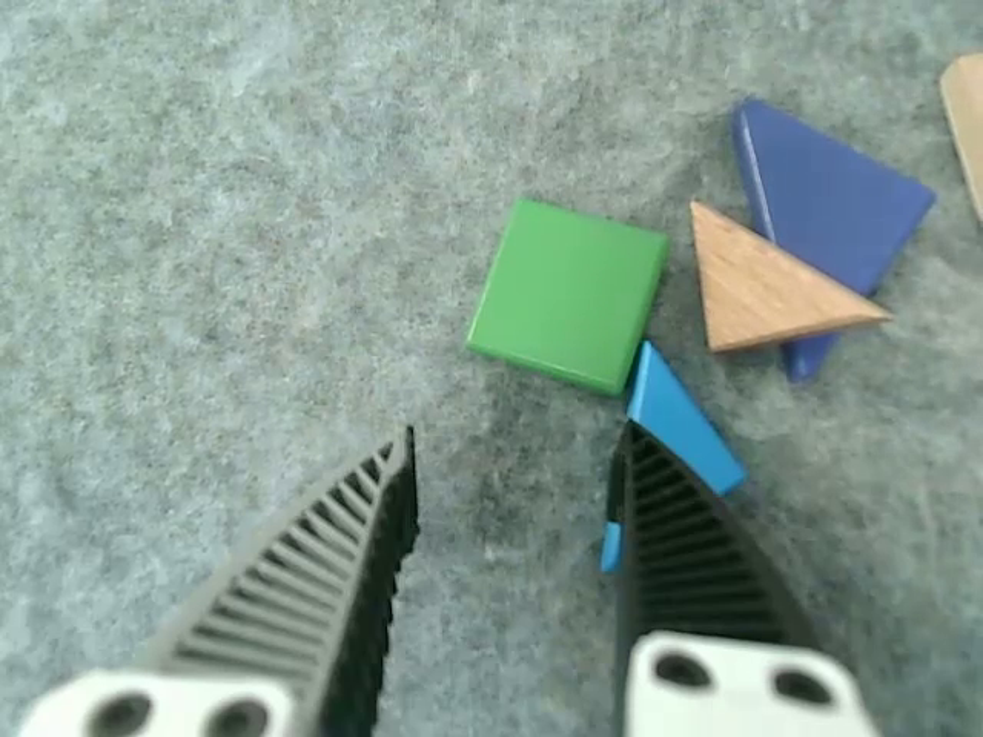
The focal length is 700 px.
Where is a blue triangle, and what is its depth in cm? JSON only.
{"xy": [837, 208], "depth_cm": 13.6}
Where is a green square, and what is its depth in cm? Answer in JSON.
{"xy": [569, 295], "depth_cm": 13.6}
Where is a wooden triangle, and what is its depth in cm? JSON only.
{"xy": [765, 295], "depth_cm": 12.7}
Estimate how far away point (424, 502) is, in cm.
13.9
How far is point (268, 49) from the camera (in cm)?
16.2
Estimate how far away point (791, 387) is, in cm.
13.8
